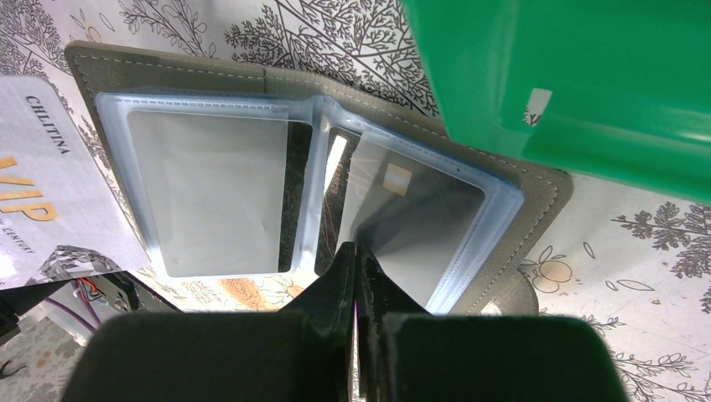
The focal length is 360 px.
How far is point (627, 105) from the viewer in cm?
7.8

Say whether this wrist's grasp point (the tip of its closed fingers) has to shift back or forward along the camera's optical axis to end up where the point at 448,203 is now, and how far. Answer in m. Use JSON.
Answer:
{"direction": "back", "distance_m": 0.033}

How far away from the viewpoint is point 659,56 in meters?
0.07

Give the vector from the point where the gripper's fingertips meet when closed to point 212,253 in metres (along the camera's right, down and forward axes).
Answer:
(-0.061, 0.002, 0.003)

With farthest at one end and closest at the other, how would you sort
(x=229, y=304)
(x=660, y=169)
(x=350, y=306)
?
(x=229, y=304)
(x=350, y=306)
(x=660, y=169)

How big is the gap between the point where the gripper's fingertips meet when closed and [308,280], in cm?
5.8

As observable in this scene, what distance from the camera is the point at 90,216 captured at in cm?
11.4

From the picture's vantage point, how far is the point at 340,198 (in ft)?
0.45

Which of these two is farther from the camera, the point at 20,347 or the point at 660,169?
the point at 20,347

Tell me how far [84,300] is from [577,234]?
51.3 cm

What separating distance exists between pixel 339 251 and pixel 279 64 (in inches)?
2.70

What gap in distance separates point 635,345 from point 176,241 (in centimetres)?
17.4

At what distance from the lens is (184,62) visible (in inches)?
4.27

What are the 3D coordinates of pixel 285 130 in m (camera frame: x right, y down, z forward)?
(-0.024, -0.024, 0.117)

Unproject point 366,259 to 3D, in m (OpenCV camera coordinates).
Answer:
(0.003, 0.018, 0.121)

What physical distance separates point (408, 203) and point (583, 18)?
0.07 metres

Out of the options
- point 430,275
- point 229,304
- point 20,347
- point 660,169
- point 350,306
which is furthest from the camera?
point 20,347

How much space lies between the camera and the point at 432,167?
11.2cm

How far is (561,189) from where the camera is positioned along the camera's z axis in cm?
10.1

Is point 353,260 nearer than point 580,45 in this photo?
No

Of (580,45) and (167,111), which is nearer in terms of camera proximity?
(580,45)

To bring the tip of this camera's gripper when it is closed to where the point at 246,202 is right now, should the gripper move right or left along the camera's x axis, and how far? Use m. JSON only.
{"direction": "left", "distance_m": 0.042}

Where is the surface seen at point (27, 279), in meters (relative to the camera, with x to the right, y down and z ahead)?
(-0.116, 0.026, 0.125)

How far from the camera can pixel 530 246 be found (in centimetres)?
11.5

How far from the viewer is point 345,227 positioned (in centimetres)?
14.6

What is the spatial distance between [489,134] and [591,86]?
0.076 feet

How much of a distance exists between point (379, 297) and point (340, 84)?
2.68 inches
